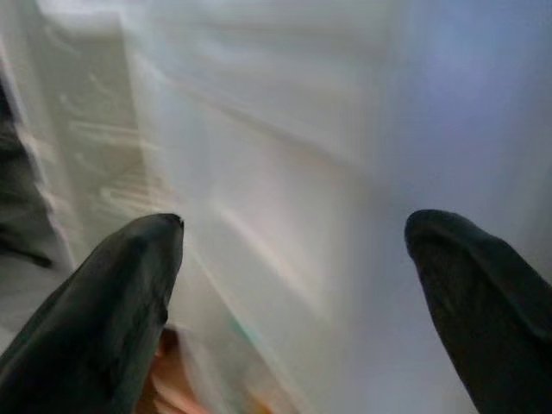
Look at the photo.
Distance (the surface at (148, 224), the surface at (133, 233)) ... 0.8 centimeters
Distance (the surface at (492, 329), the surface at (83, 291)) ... 7.5 centimeters
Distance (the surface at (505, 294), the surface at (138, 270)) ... 6.9 centimeters
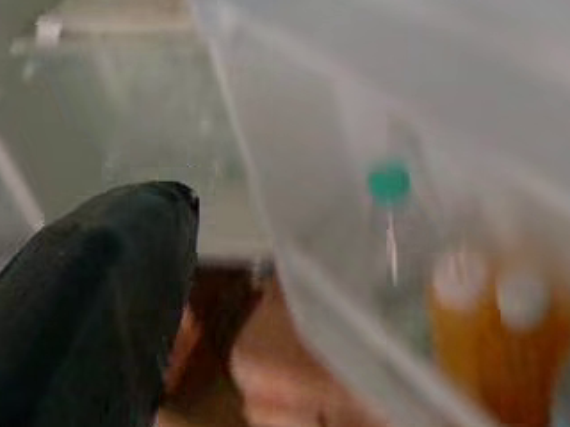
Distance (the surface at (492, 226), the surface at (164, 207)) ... 41.0 centimeters
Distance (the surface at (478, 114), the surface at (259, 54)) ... 20.1 centimeters
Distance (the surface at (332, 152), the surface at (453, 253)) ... 13.1 centimeters
